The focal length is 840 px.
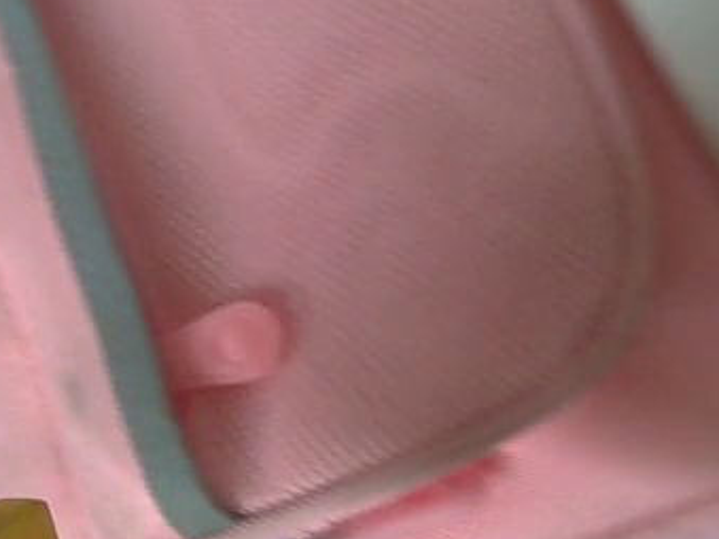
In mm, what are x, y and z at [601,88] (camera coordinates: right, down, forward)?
(38, -29, 130)

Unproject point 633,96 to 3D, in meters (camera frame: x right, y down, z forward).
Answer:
(0.043, -0.027, 0.130)

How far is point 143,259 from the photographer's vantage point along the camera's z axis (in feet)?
0.509

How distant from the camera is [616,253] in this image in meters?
0.128

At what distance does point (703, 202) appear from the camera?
0.418ft

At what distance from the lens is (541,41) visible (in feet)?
0.440

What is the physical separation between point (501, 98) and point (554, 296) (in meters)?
0.033

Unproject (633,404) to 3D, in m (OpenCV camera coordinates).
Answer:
(0.042, 0.020, 0.128)

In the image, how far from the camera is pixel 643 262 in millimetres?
127

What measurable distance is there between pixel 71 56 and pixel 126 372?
0.065 metres

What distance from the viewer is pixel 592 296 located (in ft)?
0.421

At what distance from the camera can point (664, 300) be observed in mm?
127

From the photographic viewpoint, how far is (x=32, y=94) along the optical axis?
16.0 cm

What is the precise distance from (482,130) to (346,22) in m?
0.032

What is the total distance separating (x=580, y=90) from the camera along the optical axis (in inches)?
5.17
